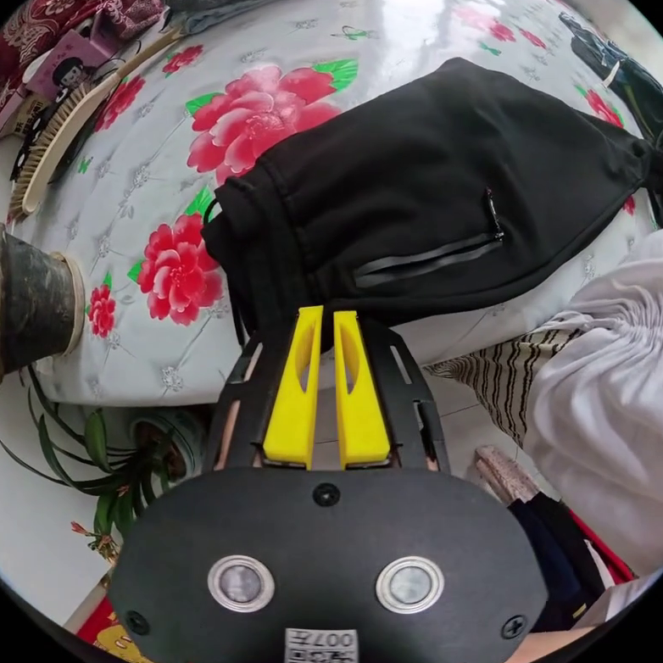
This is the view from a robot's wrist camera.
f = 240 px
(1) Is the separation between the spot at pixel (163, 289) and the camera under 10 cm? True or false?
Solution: false
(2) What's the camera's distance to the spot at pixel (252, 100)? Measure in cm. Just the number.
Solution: 20.6
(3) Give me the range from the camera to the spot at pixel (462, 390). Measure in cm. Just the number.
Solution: 110.4
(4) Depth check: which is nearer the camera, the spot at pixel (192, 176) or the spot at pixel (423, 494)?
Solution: spot at pixel (423, 494)
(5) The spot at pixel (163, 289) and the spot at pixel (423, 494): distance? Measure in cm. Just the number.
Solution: 31.7
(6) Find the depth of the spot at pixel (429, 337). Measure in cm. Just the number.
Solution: 23.9
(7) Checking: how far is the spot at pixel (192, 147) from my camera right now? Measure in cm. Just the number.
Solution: 22.0
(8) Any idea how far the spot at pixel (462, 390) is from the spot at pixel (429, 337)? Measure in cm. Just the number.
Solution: 107.8
